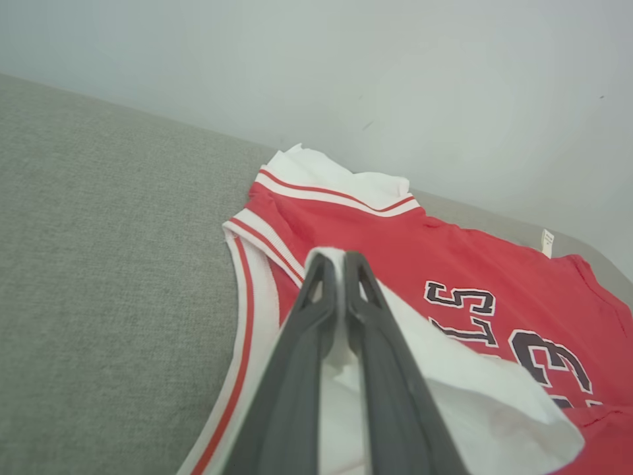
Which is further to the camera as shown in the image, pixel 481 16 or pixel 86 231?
pixel 481 16

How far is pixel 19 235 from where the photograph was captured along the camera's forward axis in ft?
0.51

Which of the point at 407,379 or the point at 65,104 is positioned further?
the point at 65,104

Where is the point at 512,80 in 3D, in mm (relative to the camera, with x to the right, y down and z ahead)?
(311, -250, 488)

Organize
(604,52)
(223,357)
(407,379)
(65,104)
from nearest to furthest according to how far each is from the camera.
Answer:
(407,379) → (223,357) → (65,104) → (604,52)

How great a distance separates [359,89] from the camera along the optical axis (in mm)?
462

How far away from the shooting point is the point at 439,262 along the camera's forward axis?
0.27 meters

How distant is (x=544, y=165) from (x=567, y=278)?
1.199ft

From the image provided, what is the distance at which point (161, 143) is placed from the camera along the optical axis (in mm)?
260

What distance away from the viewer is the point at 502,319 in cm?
25.0

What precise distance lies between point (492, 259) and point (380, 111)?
29.4 cm

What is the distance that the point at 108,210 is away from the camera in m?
0.19

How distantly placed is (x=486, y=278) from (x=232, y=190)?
0.755 ft

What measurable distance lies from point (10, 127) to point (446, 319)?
1.061 feet

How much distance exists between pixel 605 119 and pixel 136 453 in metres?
0.82

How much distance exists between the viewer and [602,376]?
0.833ft

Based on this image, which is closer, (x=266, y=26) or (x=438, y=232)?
(x=438, y=232)

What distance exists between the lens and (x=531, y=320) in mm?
265

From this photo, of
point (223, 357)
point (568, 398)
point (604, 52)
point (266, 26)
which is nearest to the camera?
point (223, 357)

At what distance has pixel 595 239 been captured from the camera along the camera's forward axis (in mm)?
841

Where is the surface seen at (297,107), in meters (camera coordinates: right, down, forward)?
(-0.027, -0.191, 0.467)

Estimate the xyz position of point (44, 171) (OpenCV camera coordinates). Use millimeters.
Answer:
(-162, -39, 190)

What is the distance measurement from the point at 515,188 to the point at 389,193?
0.49 m
